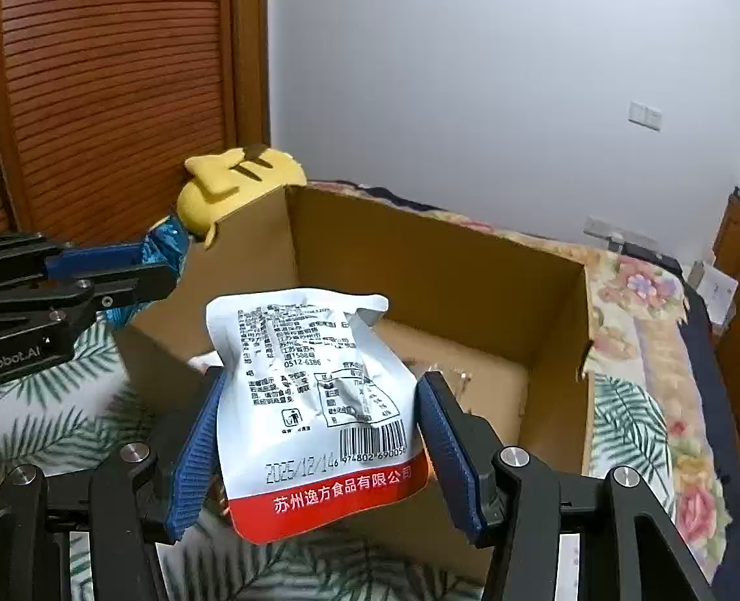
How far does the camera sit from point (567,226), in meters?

Roughly 1.847 meters from the viewpoint.

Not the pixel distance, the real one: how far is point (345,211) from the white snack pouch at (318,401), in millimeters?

Close to 302 millimeters.

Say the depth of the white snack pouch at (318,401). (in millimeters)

About 103 millimeters.

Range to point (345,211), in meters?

Close to 0.383 meters.

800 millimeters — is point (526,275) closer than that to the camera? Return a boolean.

True

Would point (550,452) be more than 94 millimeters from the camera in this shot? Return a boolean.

True

